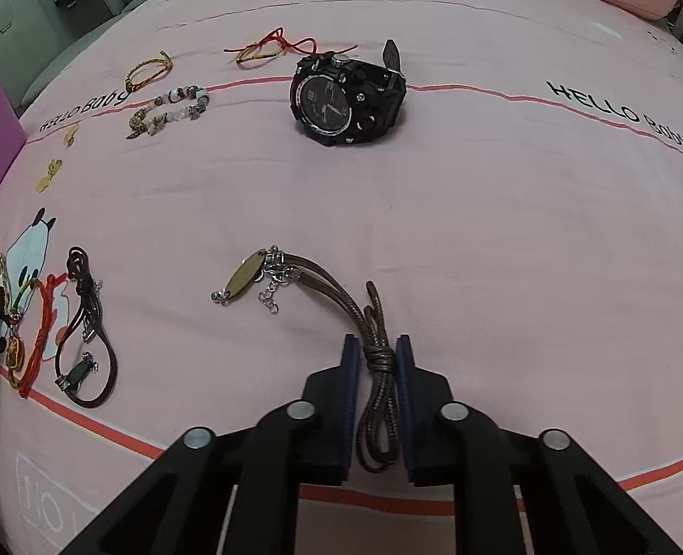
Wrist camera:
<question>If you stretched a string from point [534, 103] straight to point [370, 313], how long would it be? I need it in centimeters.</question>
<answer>20.5 cm</answer>
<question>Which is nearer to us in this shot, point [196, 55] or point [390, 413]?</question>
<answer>Point [390, 413]</answer>
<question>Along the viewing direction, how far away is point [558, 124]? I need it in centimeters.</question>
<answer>17.8 cm</answer>
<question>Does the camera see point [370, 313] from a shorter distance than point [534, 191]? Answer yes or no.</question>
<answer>Yes</answer>
